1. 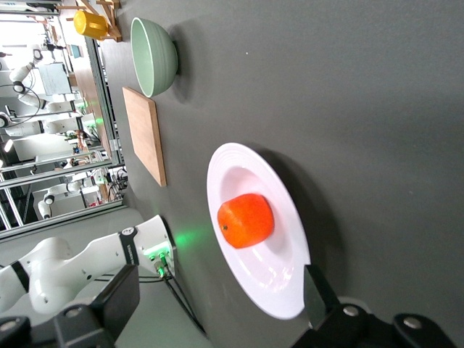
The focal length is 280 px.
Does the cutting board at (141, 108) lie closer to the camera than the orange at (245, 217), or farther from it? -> Farther.
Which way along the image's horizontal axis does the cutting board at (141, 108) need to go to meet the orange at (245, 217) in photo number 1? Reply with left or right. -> Right.
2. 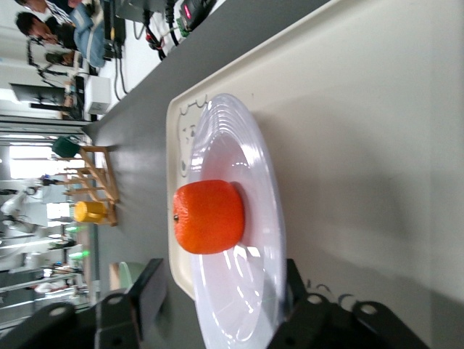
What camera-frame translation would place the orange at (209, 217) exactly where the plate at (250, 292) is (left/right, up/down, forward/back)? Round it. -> Right by 3 cm, down by 6 cm, forward by 1 cm.
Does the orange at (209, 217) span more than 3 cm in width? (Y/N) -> Y.
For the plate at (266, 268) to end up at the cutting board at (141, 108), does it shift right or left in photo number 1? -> Left.
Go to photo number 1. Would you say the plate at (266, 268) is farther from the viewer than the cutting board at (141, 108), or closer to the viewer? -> Closer.
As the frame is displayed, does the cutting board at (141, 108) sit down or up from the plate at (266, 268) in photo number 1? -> Up.
